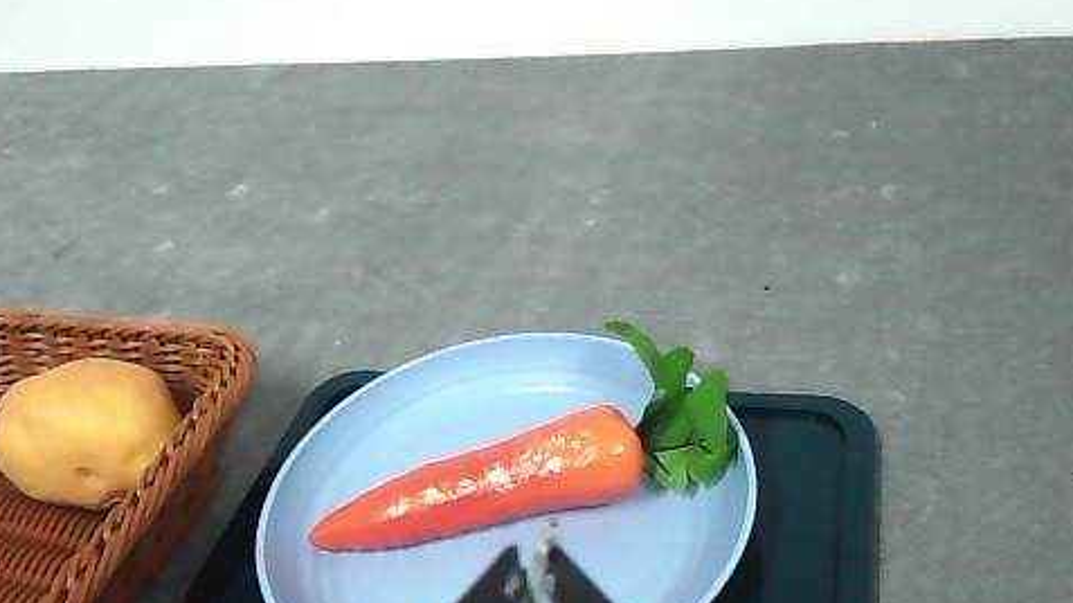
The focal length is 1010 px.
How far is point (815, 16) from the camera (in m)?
0.708
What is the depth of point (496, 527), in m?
0.415
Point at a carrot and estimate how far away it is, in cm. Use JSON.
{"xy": [574, 460], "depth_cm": 39.1}
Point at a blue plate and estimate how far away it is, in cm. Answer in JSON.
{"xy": [660, 550], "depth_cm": 39.3}
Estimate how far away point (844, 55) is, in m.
0.704
